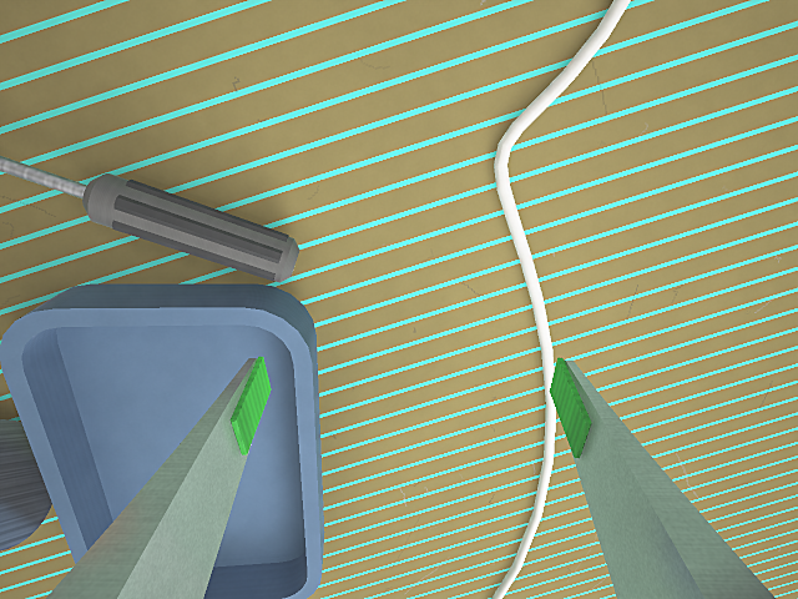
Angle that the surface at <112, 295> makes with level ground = 90 deg
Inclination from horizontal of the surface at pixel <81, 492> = 90 deg
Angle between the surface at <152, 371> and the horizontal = 0 deg
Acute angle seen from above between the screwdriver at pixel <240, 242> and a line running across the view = 22 deg
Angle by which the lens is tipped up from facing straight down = 24 deg
